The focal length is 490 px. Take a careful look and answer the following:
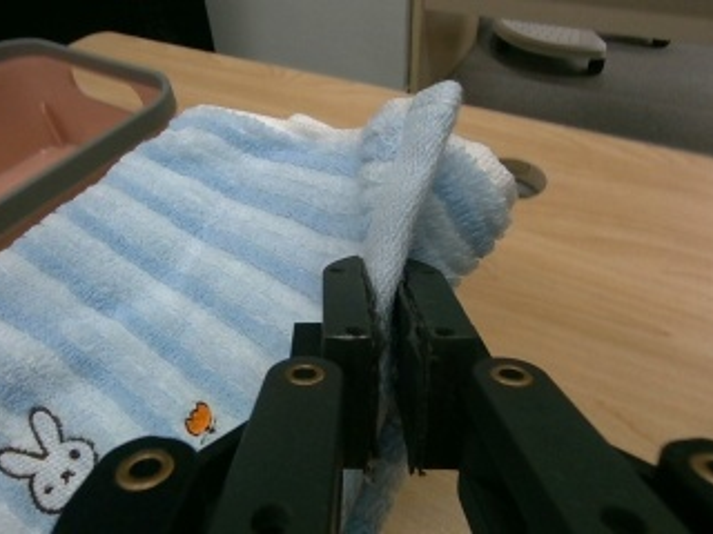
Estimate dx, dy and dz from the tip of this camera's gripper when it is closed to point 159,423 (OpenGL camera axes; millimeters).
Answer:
(-52, -32, -3)

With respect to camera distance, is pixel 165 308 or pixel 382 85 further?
pixel 382 85

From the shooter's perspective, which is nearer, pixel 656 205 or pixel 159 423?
pixel 159 423

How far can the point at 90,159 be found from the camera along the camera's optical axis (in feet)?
0.814

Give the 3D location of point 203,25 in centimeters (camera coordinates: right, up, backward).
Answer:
(-43.8, 69.3, -136.2)

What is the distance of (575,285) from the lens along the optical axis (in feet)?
0.929

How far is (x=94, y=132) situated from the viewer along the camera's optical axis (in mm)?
379

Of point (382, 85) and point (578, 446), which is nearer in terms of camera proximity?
point (578, 446)

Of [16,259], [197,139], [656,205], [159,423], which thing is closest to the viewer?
[159,423]

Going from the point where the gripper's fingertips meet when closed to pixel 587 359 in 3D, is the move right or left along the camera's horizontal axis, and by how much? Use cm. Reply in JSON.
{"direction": "right", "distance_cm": 11.2}

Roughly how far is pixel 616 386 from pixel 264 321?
0.624 ft

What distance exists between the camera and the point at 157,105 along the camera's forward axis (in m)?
0.273

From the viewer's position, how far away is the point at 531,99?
1.562 m

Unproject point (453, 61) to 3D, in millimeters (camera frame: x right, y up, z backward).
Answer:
(333, 714, -1687)

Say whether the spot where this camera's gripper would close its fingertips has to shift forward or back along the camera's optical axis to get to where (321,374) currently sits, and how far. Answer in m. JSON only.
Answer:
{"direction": "back", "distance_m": 0.043}

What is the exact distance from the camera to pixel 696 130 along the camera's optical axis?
141.1 centimetres

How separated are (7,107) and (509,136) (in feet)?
1.306

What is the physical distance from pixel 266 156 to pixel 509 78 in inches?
66.49

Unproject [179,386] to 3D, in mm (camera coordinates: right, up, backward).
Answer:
(-46, -31, -123)

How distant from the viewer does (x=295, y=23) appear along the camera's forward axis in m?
1.490

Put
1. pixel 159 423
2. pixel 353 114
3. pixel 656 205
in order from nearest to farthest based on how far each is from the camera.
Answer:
pixel 159 423 < pixel 656 205 < pixel 353 114

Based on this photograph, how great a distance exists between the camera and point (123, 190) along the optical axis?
0.547 ft

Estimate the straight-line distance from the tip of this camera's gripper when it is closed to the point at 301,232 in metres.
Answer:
0.053

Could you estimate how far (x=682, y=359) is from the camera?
0.248 meters

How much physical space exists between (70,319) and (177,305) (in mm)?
29

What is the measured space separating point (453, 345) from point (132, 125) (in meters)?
0.251

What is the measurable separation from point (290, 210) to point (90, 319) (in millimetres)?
70
